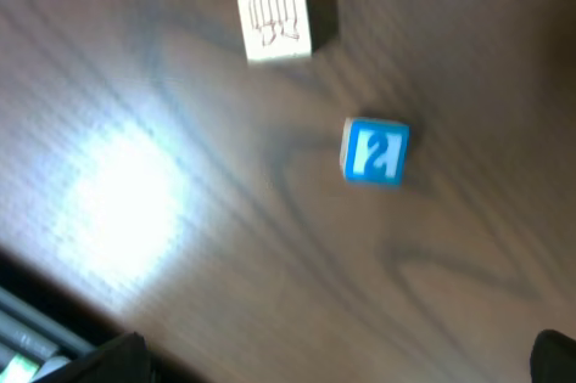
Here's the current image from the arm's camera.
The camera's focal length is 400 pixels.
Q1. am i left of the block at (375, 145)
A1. yes

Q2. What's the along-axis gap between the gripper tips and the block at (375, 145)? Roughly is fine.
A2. 5 inches from the fingertips.

